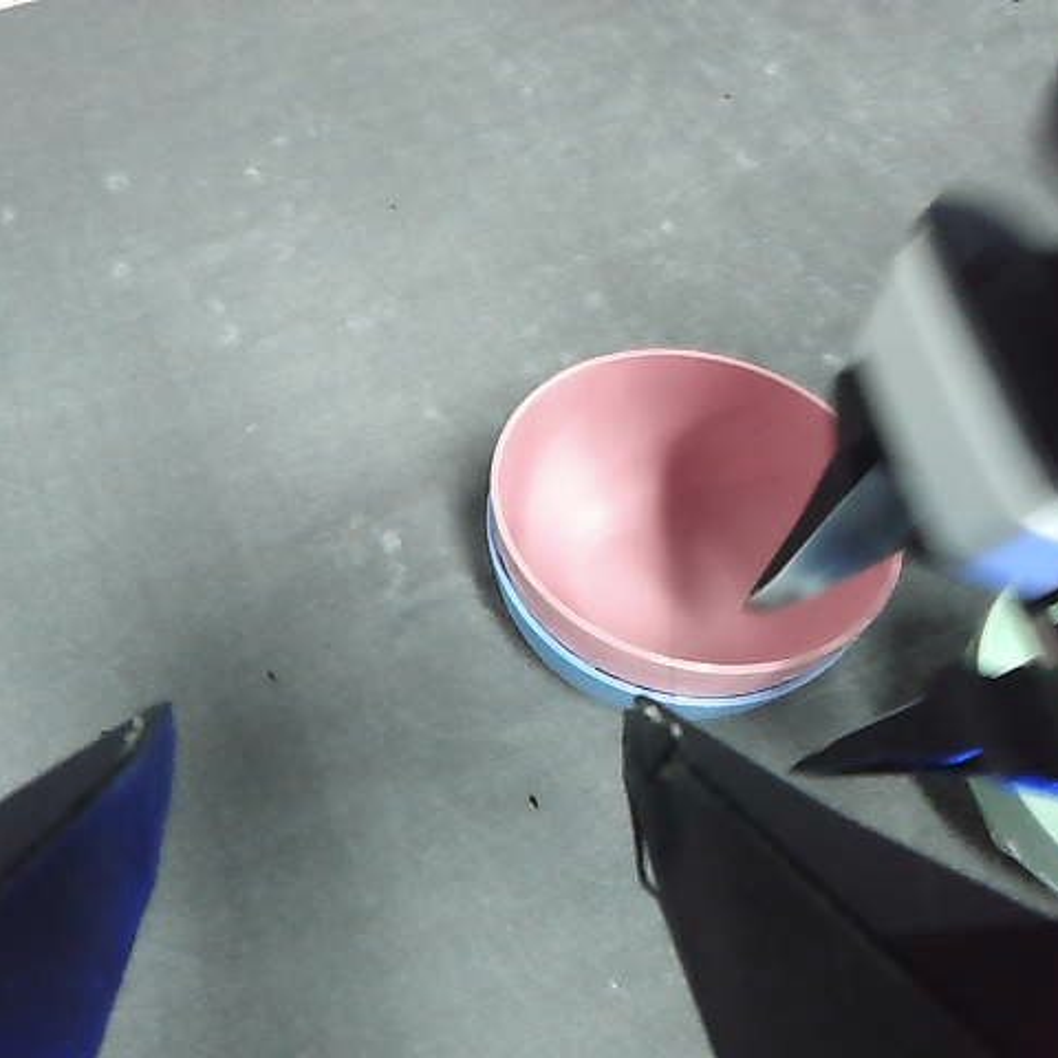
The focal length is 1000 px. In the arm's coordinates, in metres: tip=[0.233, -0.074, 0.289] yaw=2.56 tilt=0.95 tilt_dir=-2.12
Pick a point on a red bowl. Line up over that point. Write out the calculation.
Red bowl: pixel (655, 472)
Spot straight below the gripper: (434, 1031)
Offset right in the image ≈ 0.106 m
Offset up in the image ≈ 0.223 m
Image right, in the arm's axes = (cos(yaw), sin(yaw)) = (cos(2.56), sin(2.56)) = (-0.836, 0.549)
Image up, in the arm's axes = (-sin(yaw), cos(yaw)) = (-0.549, -0.836)
Move = offset right × image right + offset up × image up = 0.106 × (-0.836, 0.549) + 0.223 × (-0.549, -0.836) = (-0.211, -0.128) m
Target = tip + move = (0.233, -0.074) + (-0.211, -0.128) = (0.022, -0.202) m
Length of the move = √((-0.211)² + (-0.128)²) = 0.247 m
Lined up to begin with (within 0.02 m)? 0.247 ≥ 0.02, so no
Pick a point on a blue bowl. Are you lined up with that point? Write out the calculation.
Blue bowl: pixel (523, 616)
Spot straight below the gripper: (434, 1031)
Offset right in the image ≈ 0.039 m
Offset up in the image ≈ 0.141 m
Image right, in the arm's axes = (cos(yaw), sin(yaw)) = (cos(2.56), sin(2.56)) = (-0.836, 0.549)
Image up, in the arm's axes = (-sin(yaw), cos(yaw)) = (-0.549, -0.836)
Move = offset right × image right + offset up × image up = 0.039 × (-0.836, 0.549) + 0.141 × (-0.549, -0.836) = (-0.110, -0.096) m
Target = tip + move = (0.233, -0.074) + (-0.110, -0.096) = (0.123, -0.170) m
Length of the move = √((-0.110)² + (-0.096)²) = 0.146 m
Lined up (within 0.02 m)? 0.146 ≥ 0.02, so no
